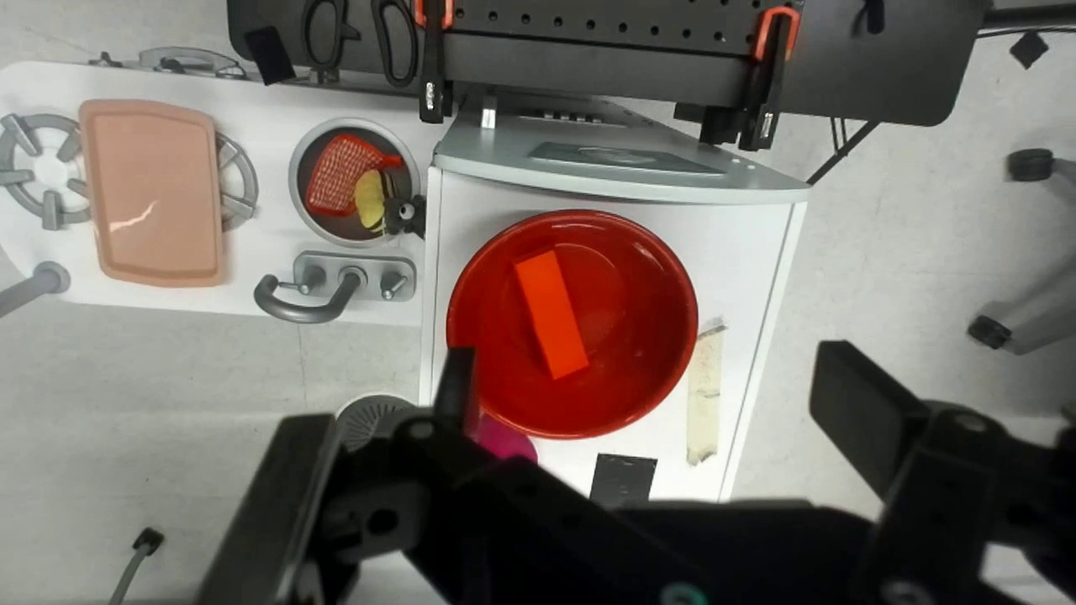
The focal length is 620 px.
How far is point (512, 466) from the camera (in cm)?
9.6
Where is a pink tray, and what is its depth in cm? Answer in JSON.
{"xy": [155, 193], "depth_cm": 74.2}
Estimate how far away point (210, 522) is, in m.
1.511
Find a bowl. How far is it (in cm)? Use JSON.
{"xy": [634, 337], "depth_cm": 42.9}
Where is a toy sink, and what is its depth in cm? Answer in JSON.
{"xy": [315, 218], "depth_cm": 78.5}
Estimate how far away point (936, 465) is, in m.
0.096
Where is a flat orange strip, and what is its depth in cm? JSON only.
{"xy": [551, 315], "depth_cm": 41.9}
